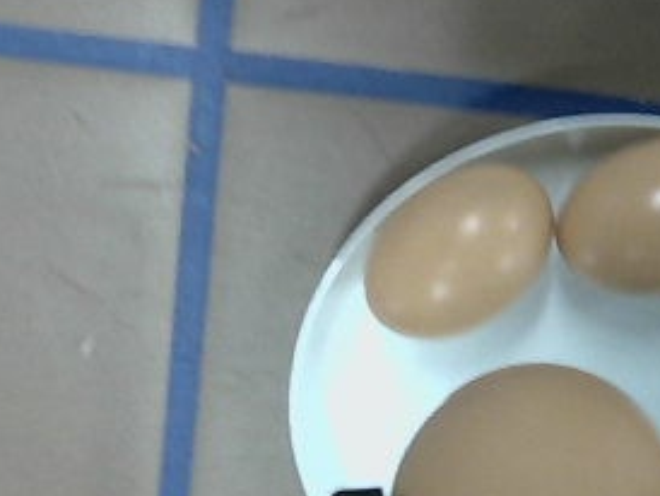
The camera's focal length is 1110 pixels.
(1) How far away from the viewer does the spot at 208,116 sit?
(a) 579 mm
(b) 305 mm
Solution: b
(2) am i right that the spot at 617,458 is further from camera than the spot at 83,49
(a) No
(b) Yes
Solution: a
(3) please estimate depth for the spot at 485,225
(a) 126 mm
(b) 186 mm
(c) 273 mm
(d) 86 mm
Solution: c
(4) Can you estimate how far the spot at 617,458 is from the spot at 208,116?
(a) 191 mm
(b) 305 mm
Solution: a
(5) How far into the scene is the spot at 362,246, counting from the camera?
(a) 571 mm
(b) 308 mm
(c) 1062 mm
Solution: b
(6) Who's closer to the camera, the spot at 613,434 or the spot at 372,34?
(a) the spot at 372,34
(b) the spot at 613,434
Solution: b
